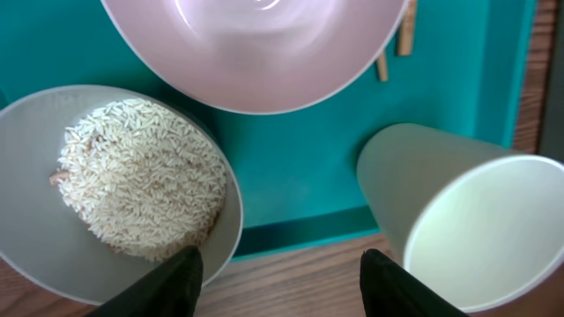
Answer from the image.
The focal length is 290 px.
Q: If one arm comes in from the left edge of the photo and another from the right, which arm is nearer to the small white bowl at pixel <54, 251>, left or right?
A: left
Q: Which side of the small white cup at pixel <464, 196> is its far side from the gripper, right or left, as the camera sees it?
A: right
